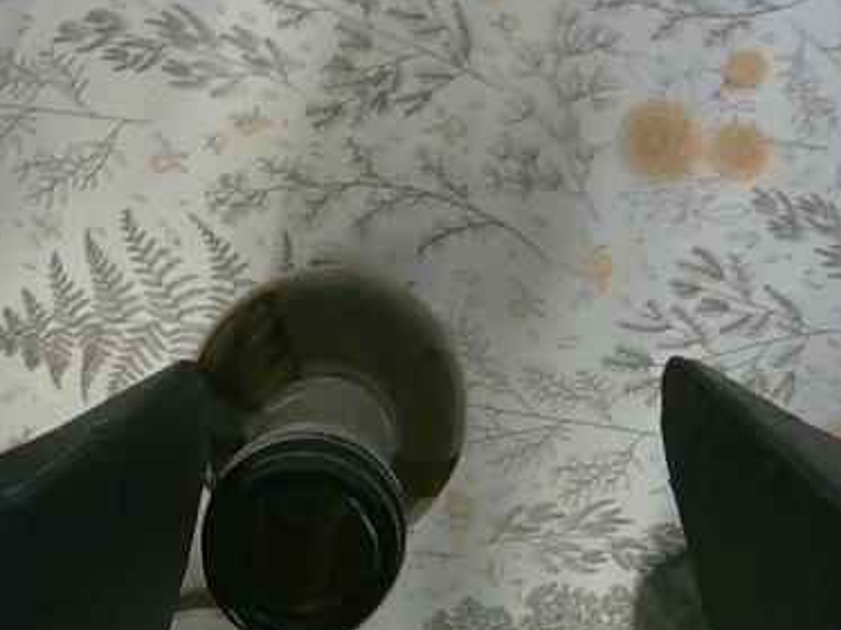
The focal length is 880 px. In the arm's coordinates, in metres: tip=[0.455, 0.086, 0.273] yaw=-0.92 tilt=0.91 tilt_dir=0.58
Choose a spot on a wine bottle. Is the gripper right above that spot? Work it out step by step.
Wine bottle: at (304, 556)
Going straight down, the gripper lands at: (411, 362)
Offset right in the image ≈ -0.019 m
Offset up in the image ≈ -0.021 m
Image right, in the arm's axes = (cos(yaw), sin(yaw)) = (cos(-0.92), sin(-0.92)) = (0.606, -0.796)
Image up, in the arm's axes = (-sin(yaw), cos(yaw)) = (0.796, 0.606)
Move = offset right × image right + offset up × image up = -0.019 × (0.606, -0.796) + (-0.021) × (0.796, 0.606) = (-0.028, 0.002) m
Goal = tip + move = (0.455, 0.086) + (-0.028, 0.002) = (0.427, 0.088) m
Distance to move = √((-0.028)² + 0.002²) = 0.028 m
Lined up (within 0.02 m)? 0.028 ≥ 0.02, so no
